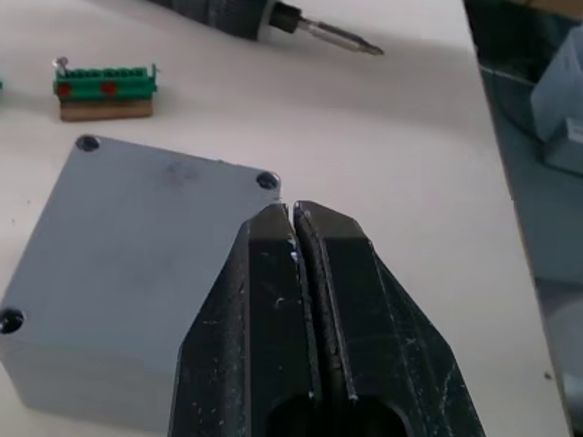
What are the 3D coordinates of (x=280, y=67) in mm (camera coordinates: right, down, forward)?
(-6, -84, 312)

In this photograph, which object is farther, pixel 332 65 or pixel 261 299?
pixel 332 65

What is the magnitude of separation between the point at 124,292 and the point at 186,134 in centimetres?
12.7

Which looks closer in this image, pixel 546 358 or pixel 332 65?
pixel 546 358

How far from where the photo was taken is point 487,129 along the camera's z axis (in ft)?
1.052

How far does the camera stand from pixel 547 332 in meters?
0.252

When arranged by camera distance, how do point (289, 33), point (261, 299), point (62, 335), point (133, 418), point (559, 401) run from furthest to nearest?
point (289, 33) > point (559, 401) > point (133, 418) > point (62, 335) > point (261, 299)

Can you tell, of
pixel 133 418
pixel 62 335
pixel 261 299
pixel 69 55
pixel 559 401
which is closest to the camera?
pixel 261 299

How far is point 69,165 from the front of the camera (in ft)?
0.576

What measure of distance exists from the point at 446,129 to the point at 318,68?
77 mm

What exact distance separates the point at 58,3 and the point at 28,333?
9.05 inches

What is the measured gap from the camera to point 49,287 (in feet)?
0.492

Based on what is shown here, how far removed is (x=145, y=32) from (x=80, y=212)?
173mm

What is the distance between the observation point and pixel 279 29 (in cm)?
33.1

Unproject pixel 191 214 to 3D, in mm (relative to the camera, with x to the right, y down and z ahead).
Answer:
(-32, -1, 178)

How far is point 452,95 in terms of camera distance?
0.331 meters

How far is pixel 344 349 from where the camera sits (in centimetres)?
6.3

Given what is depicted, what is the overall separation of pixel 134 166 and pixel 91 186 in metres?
0.016

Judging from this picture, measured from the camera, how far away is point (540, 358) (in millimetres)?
243

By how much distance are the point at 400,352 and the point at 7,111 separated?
0.799 ft

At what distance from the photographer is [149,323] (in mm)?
153

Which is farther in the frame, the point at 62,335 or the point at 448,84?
the point at 448,84

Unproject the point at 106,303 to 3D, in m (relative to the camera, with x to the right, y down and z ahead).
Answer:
(-0.050, 0.023, 0.153)
